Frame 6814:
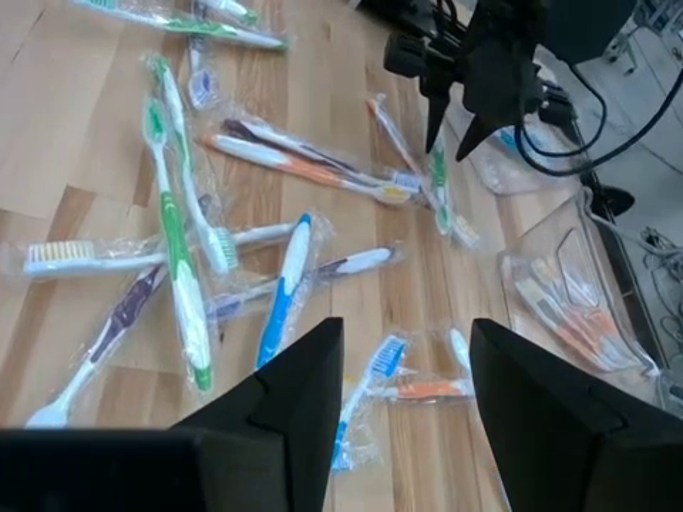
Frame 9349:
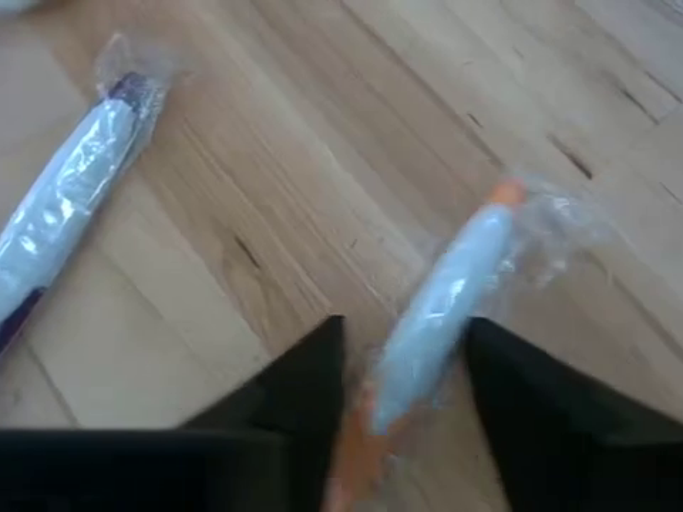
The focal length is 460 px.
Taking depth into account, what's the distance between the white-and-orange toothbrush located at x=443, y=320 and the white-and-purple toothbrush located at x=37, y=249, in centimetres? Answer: About 7.6 cm.
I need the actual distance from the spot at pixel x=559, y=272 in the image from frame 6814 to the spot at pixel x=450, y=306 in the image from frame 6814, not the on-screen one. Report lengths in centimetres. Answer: About 11.2 cm.
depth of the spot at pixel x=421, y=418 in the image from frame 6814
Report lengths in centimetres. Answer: About 33.0 cm.
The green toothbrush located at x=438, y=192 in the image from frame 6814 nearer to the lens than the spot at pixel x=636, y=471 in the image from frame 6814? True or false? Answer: False.
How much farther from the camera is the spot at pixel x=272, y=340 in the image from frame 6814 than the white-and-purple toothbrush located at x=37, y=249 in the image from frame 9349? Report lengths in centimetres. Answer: 18.9 cm.
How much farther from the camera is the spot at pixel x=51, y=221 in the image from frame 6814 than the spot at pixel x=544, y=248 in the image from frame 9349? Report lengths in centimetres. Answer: 16.4 cm.
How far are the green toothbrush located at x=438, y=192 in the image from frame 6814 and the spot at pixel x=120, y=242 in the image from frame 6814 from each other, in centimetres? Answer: About 28.9 cm.
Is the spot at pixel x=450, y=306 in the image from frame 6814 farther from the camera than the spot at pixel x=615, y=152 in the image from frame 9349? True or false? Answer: True.
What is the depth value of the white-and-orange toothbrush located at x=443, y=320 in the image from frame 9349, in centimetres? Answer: About 8.6 cm.
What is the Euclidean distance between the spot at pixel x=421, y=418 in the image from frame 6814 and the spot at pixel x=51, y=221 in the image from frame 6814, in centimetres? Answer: About 26.5 cm.
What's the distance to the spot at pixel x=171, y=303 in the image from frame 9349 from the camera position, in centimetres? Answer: About 8.7 cm.
